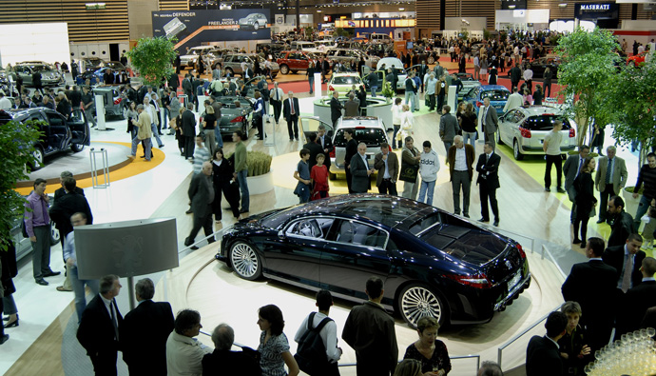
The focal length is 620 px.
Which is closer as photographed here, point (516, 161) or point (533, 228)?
point (533, 228)

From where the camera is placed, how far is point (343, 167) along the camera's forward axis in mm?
13188

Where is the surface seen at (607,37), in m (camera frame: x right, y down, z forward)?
(6.85, -3.69, 15.11)

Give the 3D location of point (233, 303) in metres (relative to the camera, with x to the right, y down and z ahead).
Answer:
(-1.17, 1.42, 7.61)

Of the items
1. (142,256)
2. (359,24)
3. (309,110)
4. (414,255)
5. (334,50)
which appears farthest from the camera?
(359,24)

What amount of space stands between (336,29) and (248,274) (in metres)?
62.0

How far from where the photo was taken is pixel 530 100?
20.7m

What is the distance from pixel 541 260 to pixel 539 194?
4495 millimetres

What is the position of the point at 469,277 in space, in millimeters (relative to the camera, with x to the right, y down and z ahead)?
(1498, 948, 6531)

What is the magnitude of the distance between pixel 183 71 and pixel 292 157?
25433mm

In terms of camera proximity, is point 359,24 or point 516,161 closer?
point 516,161

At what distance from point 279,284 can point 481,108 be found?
10941mm

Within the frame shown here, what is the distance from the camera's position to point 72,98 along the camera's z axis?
19.7m

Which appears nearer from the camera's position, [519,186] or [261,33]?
[519,186]

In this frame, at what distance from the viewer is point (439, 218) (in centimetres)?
784

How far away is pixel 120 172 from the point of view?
15.2 metres

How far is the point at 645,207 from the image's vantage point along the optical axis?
9758 millimetres

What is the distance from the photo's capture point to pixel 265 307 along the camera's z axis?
4.73 meters

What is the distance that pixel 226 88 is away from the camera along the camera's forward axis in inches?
896

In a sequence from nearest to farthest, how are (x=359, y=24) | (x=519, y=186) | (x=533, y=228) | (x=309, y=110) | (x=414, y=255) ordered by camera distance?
(x=414, y=255), (x=533, y=228), (x=519, y=186), (x=309, y=110), (x=359, y=24)

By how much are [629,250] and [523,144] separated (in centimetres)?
876

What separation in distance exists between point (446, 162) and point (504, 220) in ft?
8.87

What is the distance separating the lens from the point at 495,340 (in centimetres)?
670
